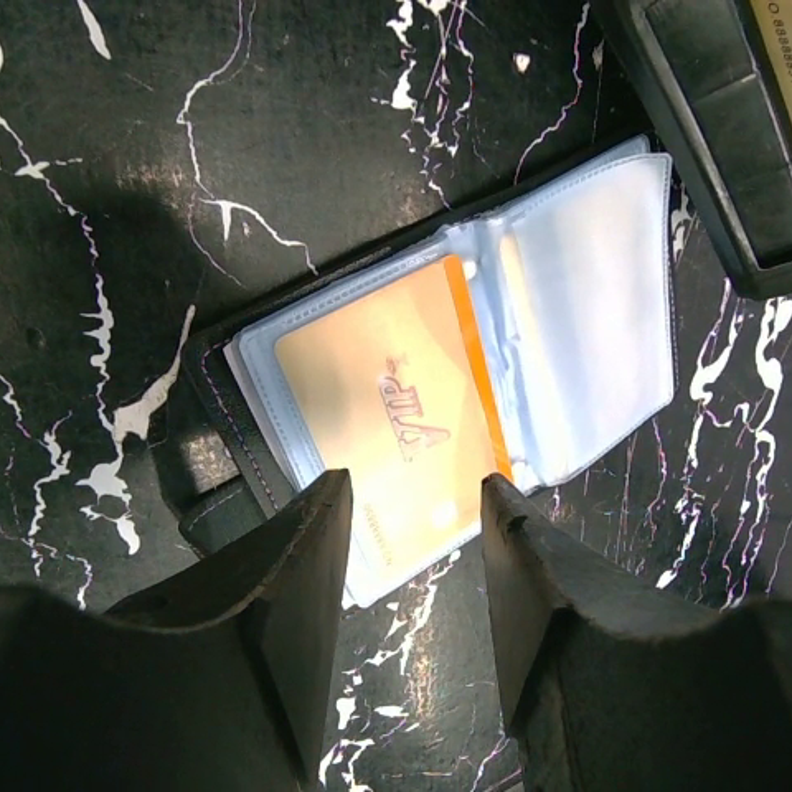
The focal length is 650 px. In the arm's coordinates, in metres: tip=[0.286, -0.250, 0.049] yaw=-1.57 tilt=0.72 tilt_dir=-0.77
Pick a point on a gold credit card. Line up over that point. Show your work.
Gold credit card: pixel (380, 372)
Where the gripper would land: (360, 442)
Offset right in the picture ≈ 0.006 m
Offset up in the picture ≈ 0.019 m
Picture right, in the arm's axes = (cos(yaw), sin(yaw)) = (cos(-1.57), sin(-1.57)) = (0.001, -1.000)
Picture up, in the arm's axes = (-sin(yaw), cos(yaw)) = (1.000, 0.001)
Move = offset right × picture right + offset up × picture up = 0.006 × (0.001, -1.000) + 0.019 × (1.000, 0.001) = (0.019, -0.006) m
Target = tip + move = (0.286, -0.250) + (0.019, -0.006) = (0.305, -0.256) m
Distance to move = √(0.019² + (-0.006)²) = 0.01992 m
Lined up before moving (within 0.02 m)? 0.01992 < 0.02, so yes
